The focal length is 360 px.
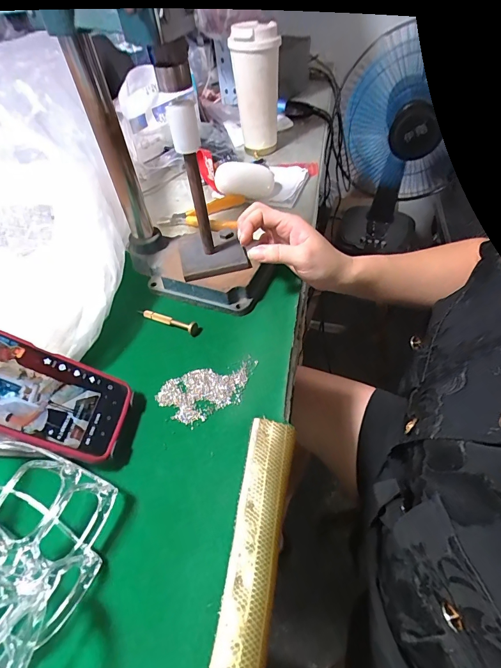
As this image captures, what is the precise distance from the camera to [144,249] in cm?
48.5

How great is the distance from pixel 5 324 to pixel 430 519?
66.7 centimetres

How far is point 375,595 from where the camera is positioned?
0.405 meters

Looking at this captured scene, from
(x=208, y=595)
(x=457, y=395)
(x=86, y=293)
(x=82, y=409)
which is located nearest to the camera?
(x=457, y=395)

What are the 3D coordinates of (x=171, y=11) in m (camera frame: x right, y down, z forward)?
(-0.060, -0.247, 0.277)

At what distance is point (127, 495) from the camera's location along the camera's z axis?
0.311 meters

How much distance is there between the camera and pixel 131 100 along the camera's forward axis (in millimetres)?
675

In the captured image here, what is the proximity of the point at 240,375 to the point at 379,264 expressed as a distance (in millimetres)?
206

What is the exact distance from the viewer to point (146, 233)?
503 millimetres

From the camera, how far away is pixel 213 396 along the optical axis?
0.369 metres

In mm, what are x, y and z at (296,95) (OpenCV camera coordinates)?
(119, -620, 941)

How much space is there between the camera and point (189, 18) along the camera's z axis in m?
0.299

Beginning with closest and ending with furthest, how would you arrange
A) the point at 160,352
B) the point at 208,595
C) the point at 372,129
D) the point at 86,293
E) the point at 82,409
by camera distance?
1. the point at 208,595
2. the point at 82,409
3. the point at 160,352
4. the point at 86,293
5. the point at 372,129

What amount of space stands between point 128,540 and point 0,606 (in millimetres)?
86

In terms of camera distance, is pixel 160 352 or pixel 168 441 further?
pixel 160 352

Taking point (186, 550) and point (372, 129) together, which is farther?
point (372, 129)

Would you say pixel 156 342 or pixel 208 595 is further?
pixel 156 342

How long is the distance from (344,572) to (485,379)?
2.862ft

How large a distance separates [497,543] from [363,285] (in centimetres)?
28.7

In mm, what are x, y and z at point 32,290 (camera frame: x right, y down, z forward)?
(-342, -68, 569)

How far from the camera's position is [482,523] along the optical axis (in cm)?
19.1

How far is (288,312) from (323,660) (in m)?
0.880

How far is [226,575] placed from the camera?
26.8 centimetres
